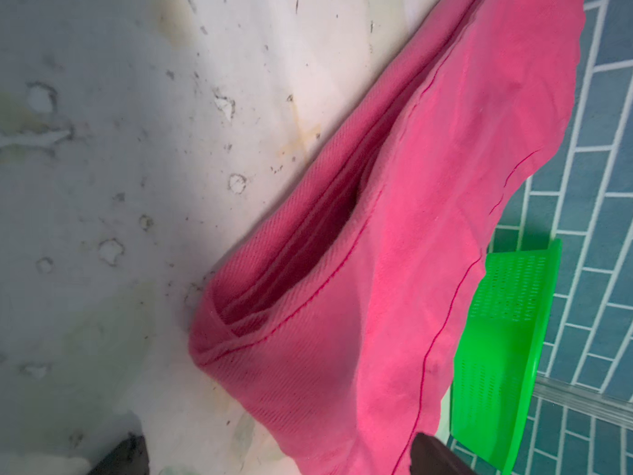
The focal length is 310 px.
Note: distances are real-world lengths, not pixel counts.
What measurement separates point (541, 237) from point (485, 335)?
23.4 centimetres

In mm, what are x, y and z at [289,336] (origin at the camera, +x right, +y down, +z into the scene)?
(-9, 30, 95)

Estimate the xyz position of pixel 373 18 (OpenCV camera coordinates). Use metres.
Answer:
(0.027, -0.105, 0.174)

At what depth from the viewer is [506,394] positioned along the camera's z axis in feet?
1.46

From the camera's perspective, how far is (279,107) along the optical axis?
12.3 cm

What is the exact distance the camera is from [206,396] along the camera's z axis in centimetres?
10.3

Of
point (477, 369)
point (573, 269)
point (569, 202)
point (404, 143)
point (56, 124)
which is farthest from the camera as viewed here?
point (573, 269)

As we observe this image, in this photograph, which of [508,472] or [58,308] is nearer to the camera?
[58,308]

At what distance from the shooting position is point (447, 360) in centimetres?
28.6

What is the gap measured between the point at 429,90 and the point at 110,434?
19.1 centimetres

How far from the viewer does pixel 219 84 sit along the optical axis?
0.10 metres

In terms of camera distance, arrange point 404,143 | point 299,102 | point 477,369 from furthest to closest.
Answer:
point 477,369 → point 404,143 → point 299,102

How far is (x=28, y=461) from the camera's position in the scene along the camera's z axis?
6.1cm

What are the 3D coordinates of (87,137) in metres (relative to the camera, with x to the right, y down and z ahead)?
(-0.056, -0.023, 0.071)

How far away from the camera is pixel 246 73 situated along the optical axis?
0.11 meters

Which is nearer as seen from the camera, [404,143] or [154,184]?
[154,184]

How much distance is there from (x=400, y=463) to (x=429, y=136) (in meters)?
0.21

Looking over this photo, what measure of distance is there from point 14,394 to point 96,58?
77 mm

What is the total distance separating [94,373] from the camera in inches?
2.84

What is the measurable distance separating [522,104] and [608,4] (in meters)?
0.19

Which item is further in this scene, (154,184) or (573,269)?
(573,269)

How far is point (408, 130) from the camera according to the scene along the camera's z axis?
6.04 inches
